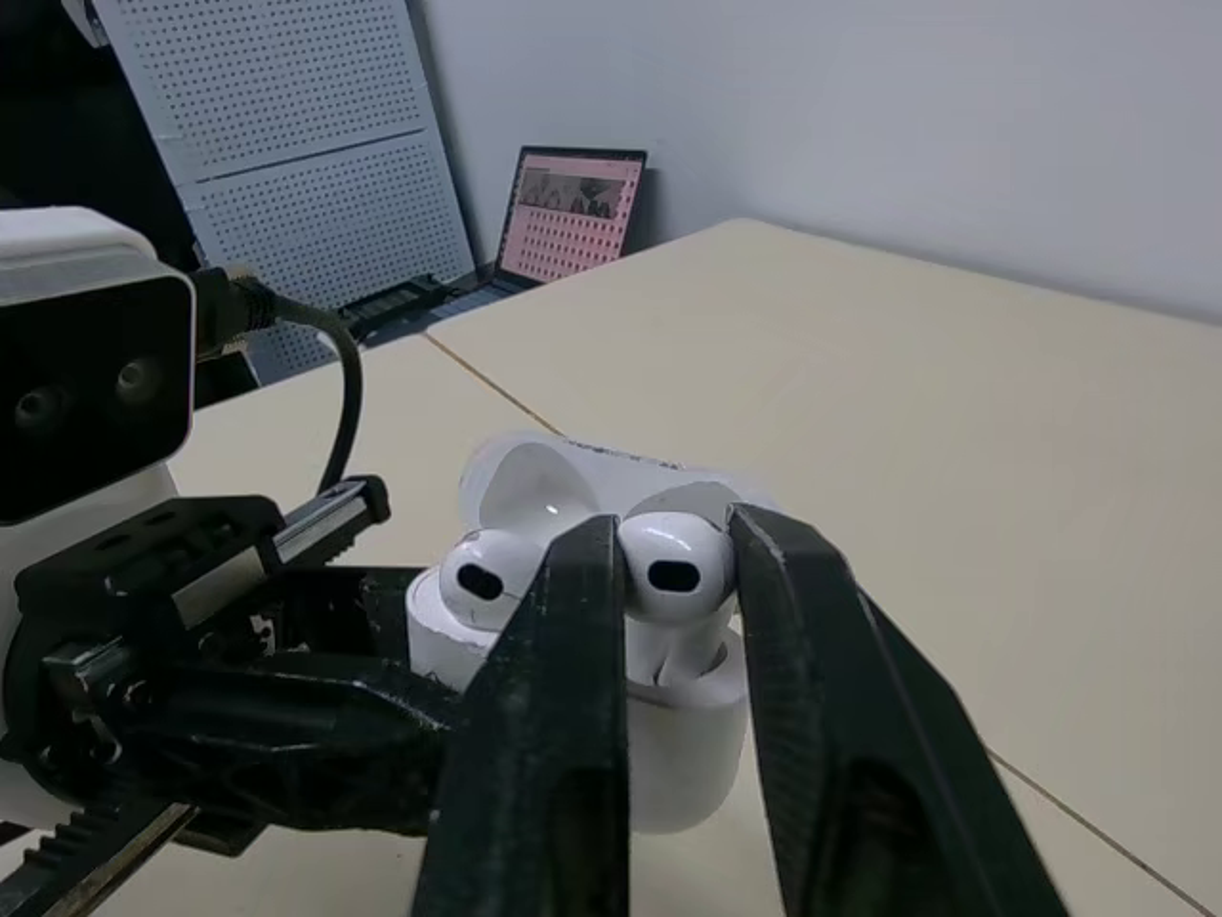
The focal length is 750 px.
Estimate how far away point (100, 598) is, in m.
0.116
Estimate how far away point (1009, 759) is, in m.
0.258
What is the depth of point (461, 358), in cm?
62.7
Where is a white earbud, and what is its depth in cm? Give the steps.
Pixel: (489, 572)
Opposite edges: (461, 622), (507, 531)
Apparent size = sqrt((507 - 461)^2 + (622 - 531)^2) = 102 px
Actual size ≈ 1.5 cm
Depth = focal length * actual size / apparent size = 750 * 1.5 / 102 = 11.0 cm
